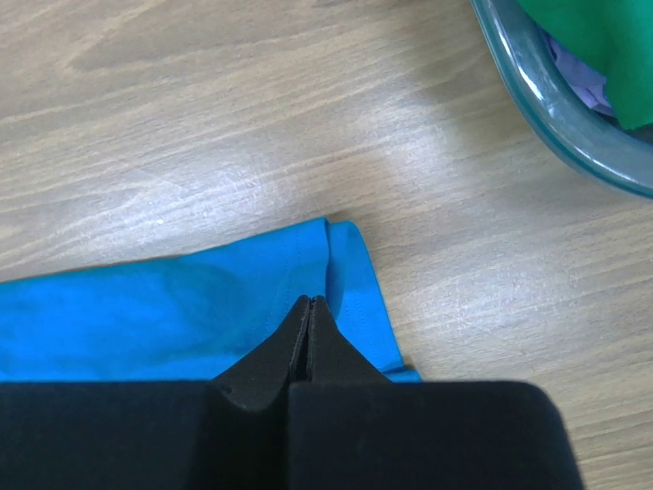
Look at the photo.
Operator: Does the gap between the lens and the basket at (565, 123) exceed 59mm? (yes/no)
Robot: yes
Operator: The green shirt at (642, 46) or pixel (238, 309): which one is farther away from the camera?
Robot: pixel (238, 309)
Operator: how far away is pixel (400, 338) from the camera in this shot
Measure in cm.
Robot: 24.5
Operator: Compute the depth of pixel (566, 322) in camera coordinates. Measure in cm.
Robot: 23.6
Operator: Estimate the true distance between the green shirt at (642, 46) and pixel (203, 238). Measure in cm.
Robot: 20.5
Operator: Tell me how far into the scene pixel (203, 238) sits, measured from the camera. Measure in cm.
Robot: 24.5
